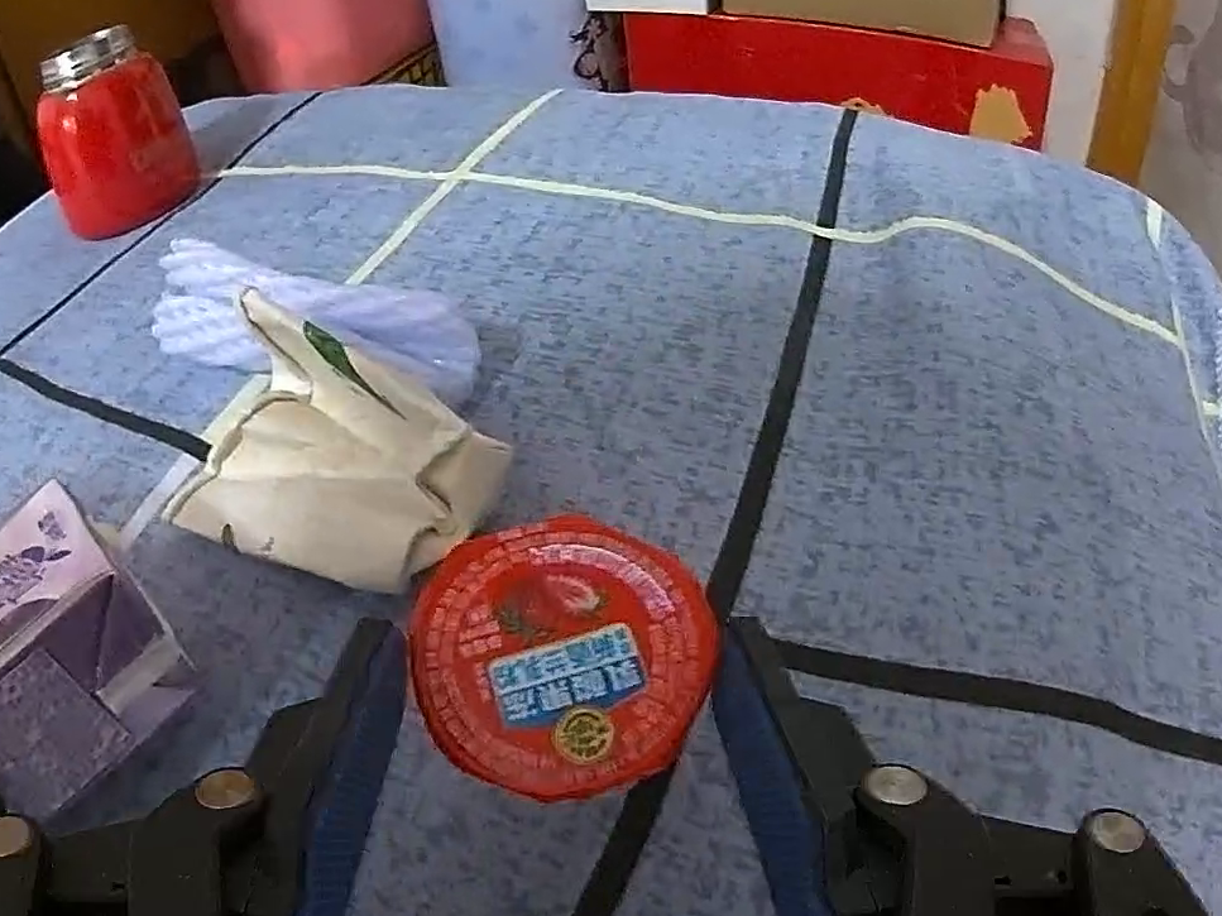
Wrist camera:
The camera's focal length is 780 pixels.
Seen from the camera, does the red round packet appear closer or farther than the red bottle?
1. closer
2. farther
1

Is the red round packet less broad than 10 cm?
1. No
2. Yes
2

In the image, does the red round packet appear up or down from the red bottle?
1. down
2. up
1

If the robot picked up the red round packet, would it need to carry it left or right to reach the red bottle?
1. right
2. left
2

